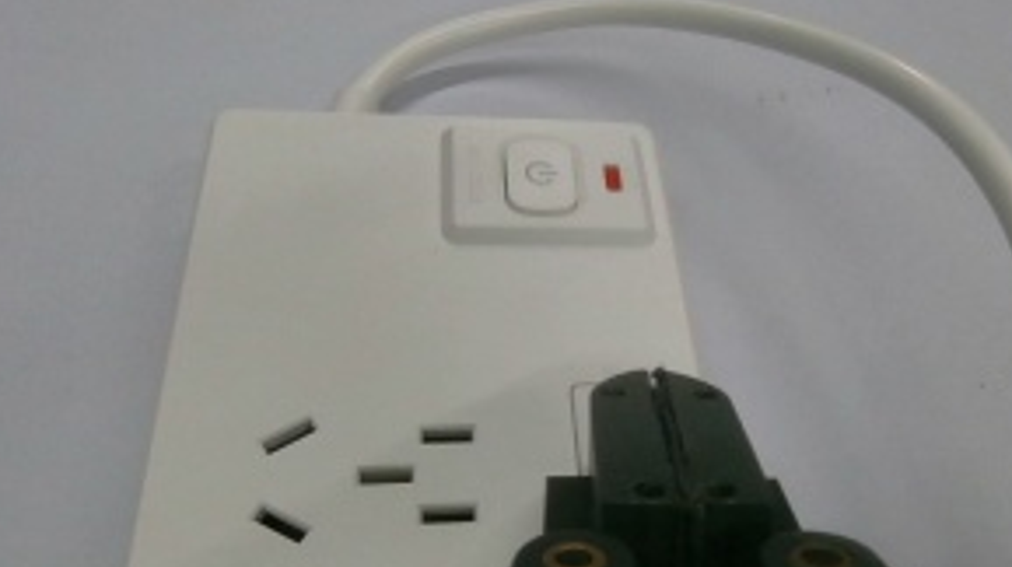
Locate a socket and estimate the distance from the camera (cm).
x=365, y=481, 11.0 cm
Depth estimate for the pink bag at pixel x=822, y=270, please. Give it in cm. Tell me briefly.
I can't see the pink bag here.
